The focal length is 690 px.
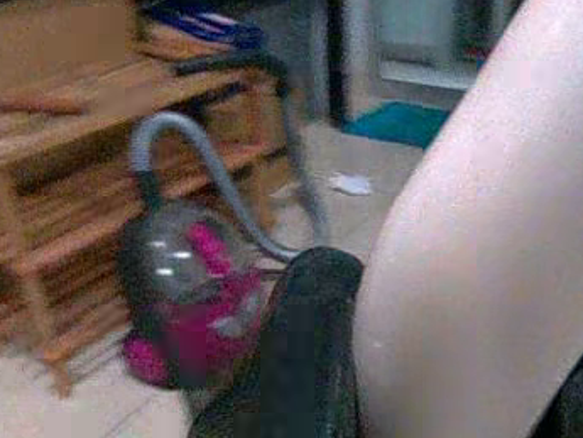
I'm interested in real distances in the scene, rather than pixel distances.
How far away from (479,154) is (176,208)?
1.08 m

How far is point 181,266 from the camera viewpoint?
1.08 metres

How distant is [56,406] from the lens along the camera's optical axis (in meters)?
1.15

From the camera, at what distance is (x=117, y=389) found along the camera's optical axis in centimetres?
116.8

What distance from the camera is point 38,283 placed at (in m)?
1.07

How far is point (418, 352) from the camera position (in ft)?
0.20

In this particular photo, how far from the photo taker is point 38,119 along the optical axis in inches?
42.30

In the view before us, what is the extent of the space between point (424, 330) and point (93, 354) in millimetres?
1250

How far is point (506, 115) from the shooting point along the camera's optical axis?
0.187 ft

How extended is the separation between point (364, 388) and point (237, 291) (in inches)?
41.21

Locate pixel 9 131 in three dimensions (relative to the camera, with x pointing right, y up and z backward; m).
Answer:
(-0.404, 0.128, -1.041)

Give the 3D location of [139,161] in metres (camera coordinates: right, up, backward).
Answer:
(-0.234, 0.090, -1.103)

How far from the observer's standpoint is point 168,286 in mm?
1071

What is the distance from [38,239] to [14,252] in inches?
3.44

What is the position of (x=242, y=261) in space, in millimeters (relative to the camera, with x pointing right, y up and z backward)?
(-78, -68, -1144)

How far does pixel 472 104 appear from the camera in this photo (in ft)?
0.20
